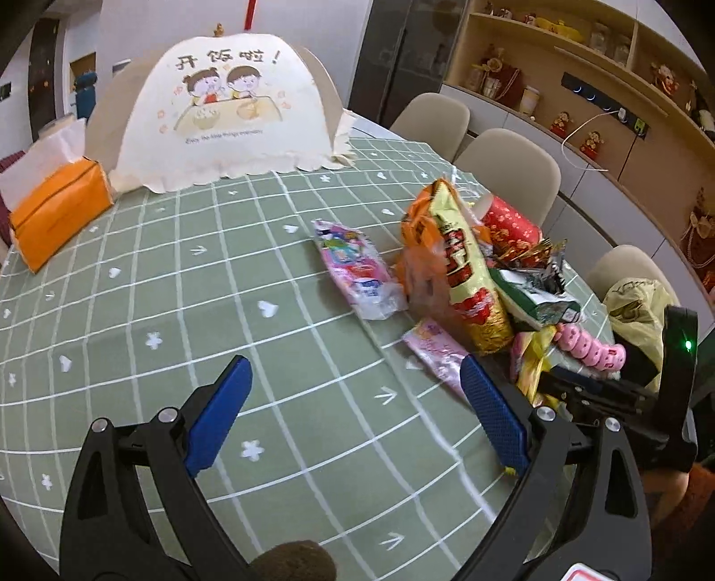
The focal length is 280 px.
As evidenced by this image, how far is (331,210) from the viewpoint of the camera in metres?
0.328

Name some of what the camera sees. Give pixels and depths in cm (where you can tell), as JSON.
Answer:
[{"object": "pink wrapper", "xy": [434, 349], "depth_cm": 21.2}, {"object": "white mesh food cover", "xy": [224, 116]}, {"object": "yellow bag", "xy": [639, 304]}, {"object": "orange tissue box", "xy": [58, 215]}, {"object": "green checked tablecloth", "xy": [179, 313], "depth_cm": 19.1}]

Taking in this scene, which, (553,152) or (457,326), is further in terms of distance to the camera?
(553,152)

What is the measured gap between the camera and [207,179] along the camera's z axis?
0.324 meters

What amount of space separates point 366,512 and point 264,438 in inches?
3.17

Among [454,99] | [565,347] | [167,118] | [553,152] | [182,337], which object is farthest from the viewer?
[454,99]

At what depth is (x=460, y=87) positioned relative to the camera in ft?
3.404

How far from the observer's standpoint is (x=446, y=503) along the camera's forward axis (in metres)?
0.134

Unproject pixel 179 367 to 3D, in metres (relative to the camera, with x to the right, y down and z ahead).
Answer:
(-0.127, 0.060, 0.163)

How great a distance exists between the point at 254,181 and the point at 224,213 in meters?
0.083

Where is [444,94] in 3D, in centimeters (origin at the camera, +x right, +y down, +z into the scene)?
(46.2, -98.4, 110.8)

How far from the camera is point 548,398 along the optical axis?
0.602 feet

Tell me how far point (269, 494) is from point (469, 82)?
1.638 metres

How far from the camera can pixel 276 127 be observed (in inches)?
14.32

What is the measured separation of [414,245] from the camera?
22.7 centimetres

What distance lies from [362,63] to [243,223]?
1.941m

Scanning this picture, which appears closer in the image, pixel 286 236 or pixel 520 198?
pixel 286 236

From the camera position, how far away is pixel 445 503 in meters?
0.134
